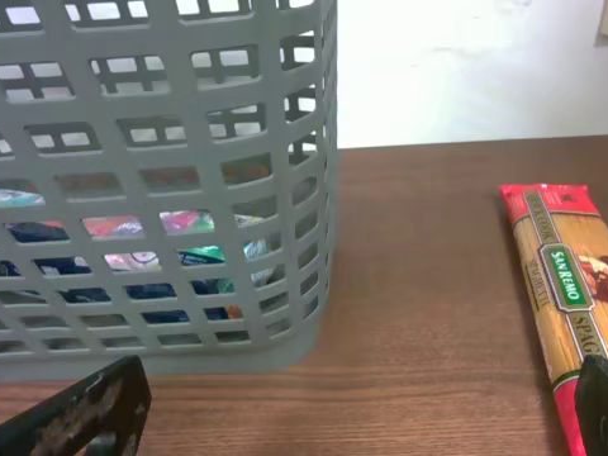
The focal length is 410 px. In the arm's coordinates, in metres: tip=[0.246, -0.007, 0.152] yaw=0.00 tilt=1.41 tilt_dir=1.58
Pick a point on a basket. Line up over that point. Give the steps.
Basket: at (151, 157)
Spot straight below the gripper: below the picture
Error right in the picture ≈ -0.090 m
Error up in the picture ≈ 0.099 m
Picture right, in the arm's axes = (cos(yaw), sin(yaw)) = (cos(0.00), sin(0.00)) = (1.000, 0.000)
Picture up, in the arm's axes = (-sin(yaw), cos(yaw)) = (0.000, 1.000)
Move = error right × picture right + error up × picture up = -0.090 × (1.000, 0.000) + 0.099 × (0.000, 1.000) = (-0.090, 0.099) m
New position = tip + move = (0.246, -0.007) + (-0.090, 0.099) = (0.156, 0.092) m
Distance to move = √((-0.090)² + 0.099²) = 0.134 m
Lined up before moving (within 0.02 m)? 0.134 ≥ 0.02, so no
